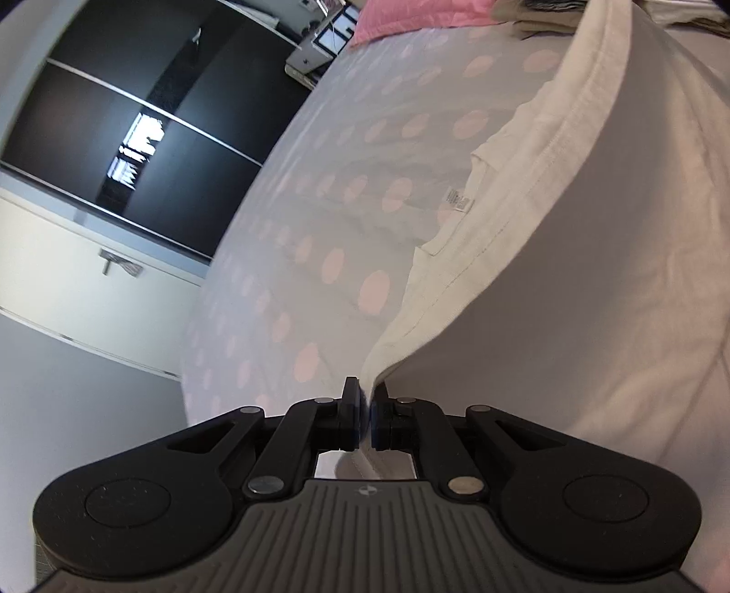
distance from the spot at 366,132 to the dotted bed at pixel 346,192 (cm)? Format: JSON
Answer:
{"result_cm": 18.1}
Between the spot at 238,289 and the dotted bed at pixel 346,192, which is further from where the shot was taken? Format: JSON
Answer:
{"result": "spot at 238,289"}
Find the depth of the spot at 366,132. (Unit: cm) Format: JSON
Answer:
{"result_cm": 72.4}
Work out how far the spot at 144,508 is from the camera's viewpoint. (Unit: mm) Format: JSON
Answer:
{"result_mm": 46}
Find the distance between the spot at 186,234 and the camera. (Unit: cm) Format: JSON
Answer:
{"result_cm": 210.8}
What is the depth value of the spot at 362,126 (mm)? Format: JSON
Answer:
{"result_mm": 749}
